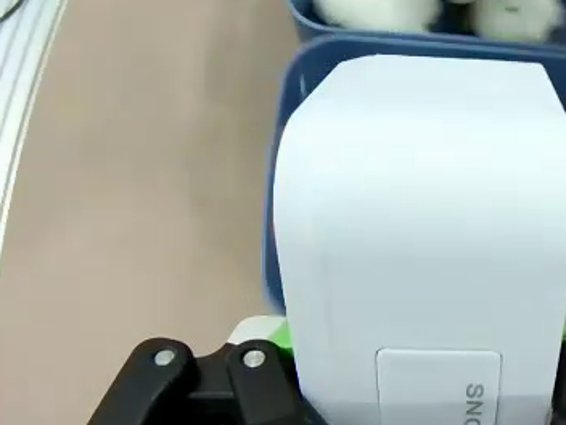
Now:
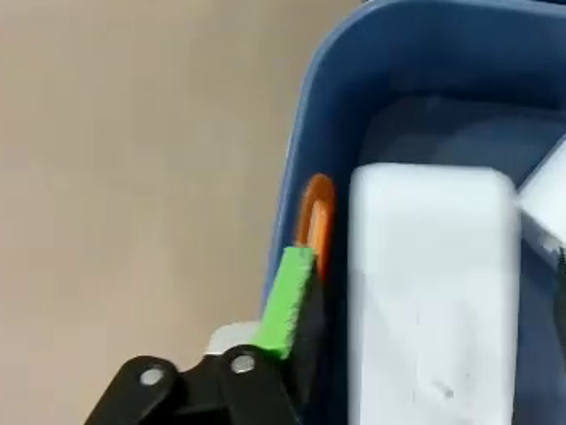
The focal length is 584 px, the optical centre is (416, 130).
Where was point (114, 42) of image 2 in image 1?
[148, 83]
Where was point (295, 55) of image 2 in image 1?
[264, 88]
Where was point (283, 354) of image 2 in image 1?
on the gripper
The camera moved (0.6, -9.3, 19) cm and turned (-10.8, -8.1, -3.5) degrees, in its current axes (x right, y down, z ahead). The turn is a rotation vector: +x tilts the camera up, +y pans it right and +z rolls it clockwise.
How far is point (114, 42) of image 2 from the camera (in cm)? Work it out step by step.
In image 1: (148, 83)
Lens distortion: too large to triangulate
Depth: about 28.4 cm
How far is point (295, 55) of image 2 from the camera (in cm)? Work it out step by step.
In image 1: (264, 88)
Lens distortion: small
With the camera's turn undone = (264, 88) rotated by (10.8, 8.1, 3.5) degrees = (352, -30)
Parallax in y = -30 - 55 = -85 px
Pixels from centre = -30 - 130 = -160 px
Depth = (focal length * move down - pixels from centre * move ahead) / parallax = (584 * (-9.3) - (-160) * 19) / (-85) = (-5431.2 - (-3040)) / (-85) = -2391.2 / (-85) = 28.1 cm
